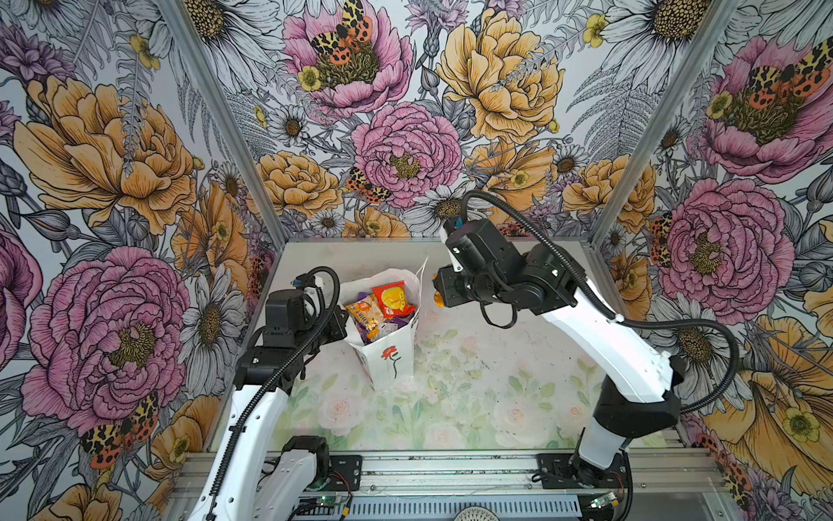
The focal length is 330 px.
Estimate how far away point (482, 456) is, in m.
0.790
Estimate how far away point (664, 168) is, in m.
0.933
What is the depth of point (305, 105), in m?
0.890
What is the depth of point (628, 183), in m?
1.072
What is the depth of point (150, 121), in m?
0.668
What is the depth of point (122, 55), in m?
0.606
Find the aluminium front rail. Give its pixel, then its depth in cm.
(349, 483), 73.3 cm
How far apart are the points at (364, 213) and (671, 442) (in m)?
1.110
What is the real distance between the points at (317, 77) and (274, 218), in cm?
50.1
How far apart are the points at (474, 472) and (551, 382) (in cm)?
30.9
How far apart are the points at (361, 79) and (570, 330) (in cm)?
78.9
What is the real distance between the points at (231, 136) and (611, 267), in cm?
129.5
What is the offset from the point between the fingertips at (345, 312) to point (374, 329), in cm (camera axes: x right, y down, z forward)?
6.3, 4.1, 1.4
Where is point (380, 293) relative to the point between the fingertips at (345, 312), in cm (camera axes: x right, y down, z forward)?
7.3, -4.2, 3.5
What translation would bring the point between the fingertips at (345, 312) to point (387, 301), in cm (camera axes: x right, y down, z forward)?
9.1, -2.2, 3.3
